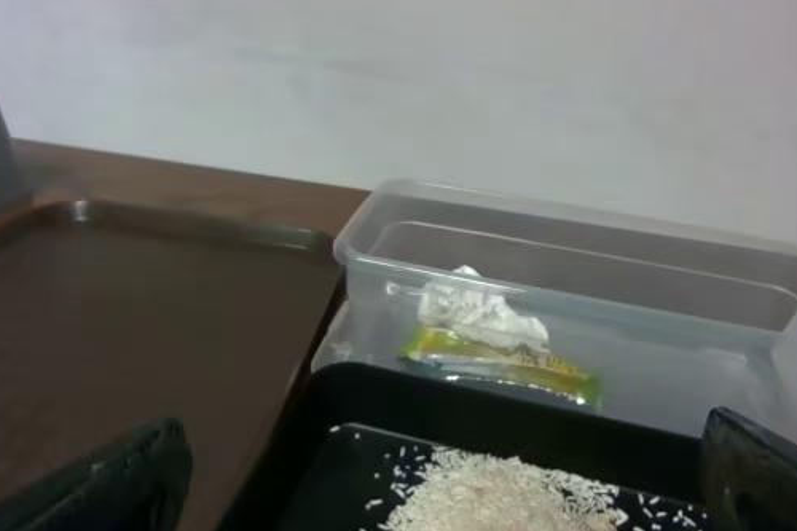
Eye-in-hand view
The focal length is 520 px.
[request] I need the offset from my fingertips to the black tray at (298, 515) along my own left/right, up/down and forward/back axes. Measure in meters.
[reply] Left: 0.068m / down: 0.149m / forward: 0.111m
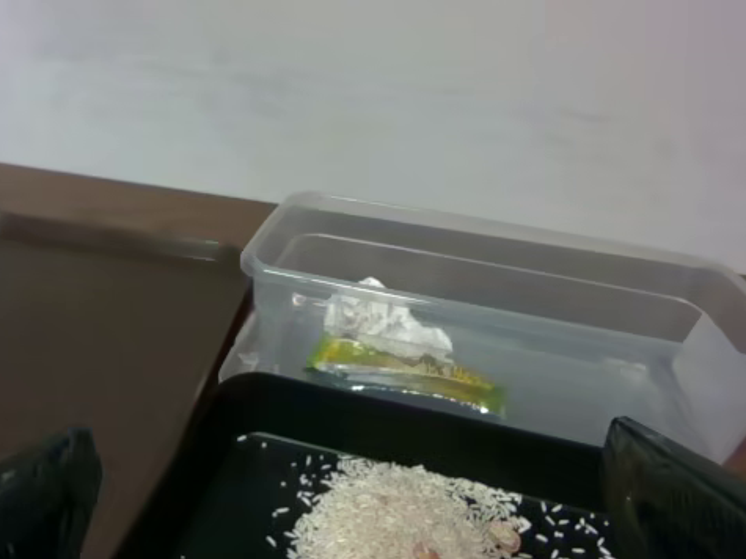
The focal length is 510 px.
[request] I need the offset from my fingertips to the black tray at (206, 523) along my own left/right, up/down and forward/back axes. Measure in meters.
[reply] Left: 0.068m / down: 0.149m / forward: 0.111m
